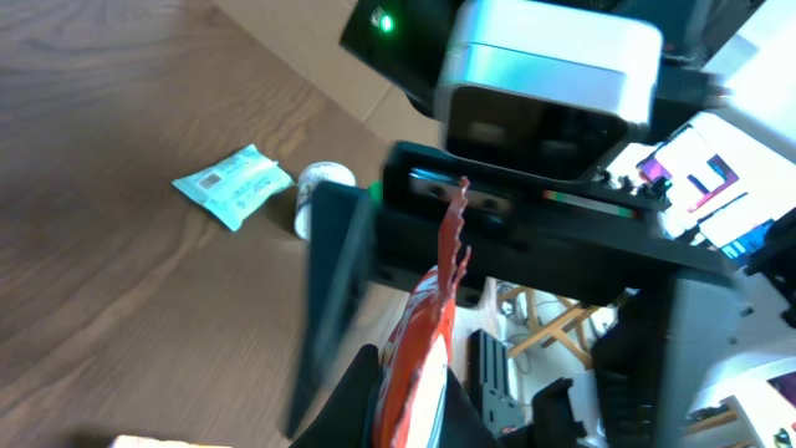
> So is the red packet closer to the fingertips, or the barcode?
The red packet
